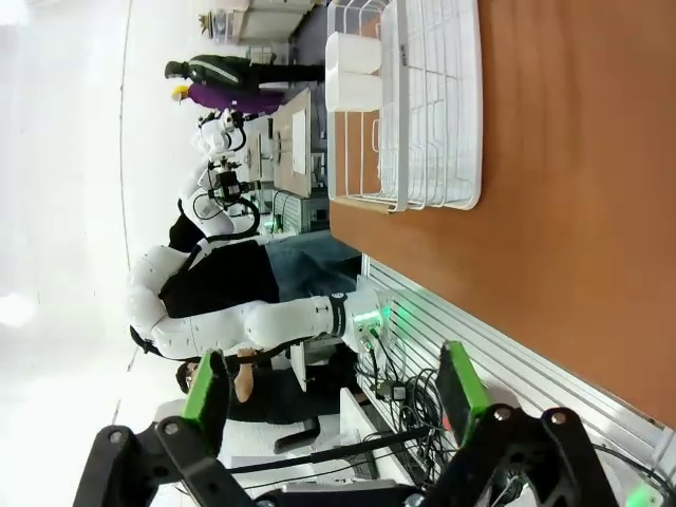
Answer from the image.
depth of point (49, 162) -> about 408 centimetres
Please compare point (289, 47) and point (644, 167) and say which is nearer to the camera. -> point (644, 167)
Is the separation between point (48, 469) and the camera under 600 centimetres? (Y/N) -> Y
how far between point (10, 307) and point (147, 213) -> about 264 centimetres
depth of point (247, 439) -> about 305 centimetres
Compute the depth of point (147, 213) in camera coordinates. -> about 479 centimetres
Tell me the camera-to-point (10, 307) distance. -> about 407 centimetres
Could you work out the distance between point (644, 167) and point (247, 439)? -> about 341 centimetres
